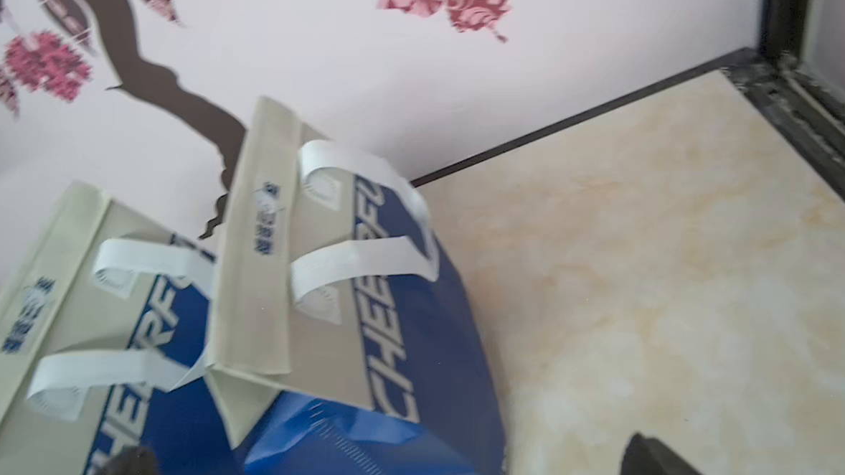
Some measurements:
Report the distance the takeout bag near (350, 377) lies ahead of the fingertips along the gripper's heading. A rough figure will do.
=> 12 cm
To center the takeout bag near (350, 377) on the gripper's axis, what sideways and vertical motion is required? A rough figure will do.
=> left: 2 cm; down: 10 cm
